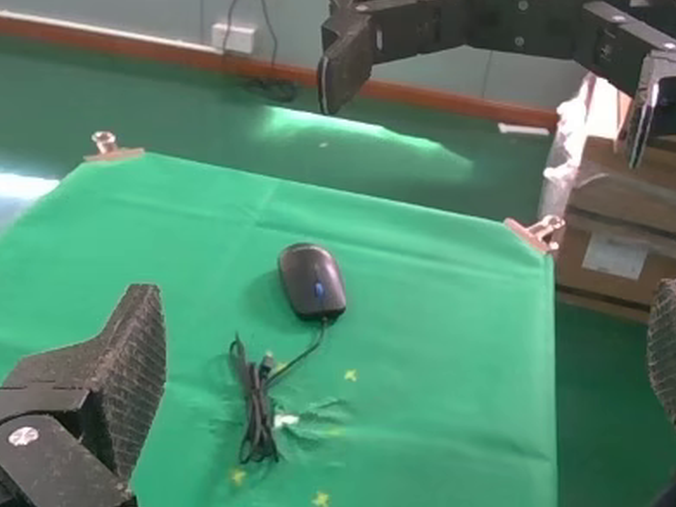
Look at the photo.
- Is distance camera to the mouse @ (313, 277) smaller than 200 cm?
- Yes.
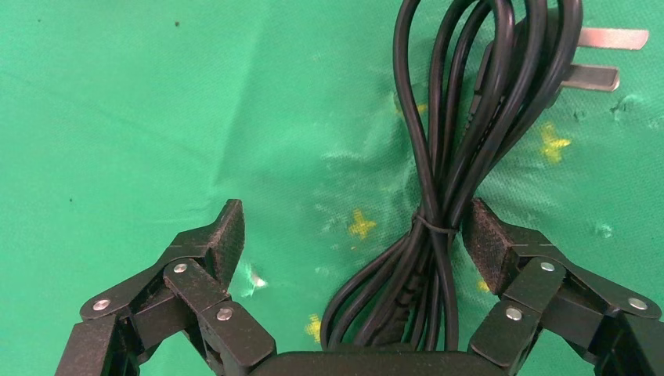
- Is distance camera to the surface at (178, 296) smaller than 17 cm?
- Yes.
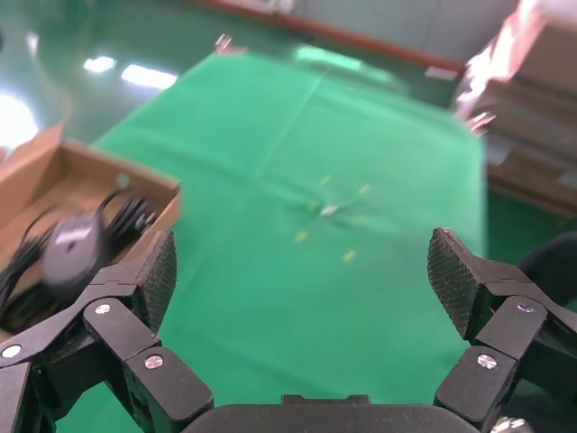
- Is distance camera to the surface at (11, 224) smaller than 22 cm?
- No.
